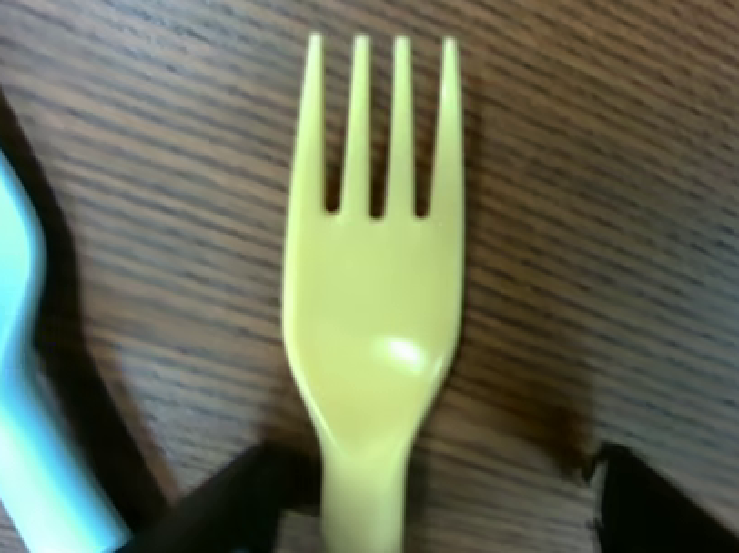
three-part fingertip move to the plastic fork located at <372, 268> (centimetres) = 1 left; 3 up; 1 forward
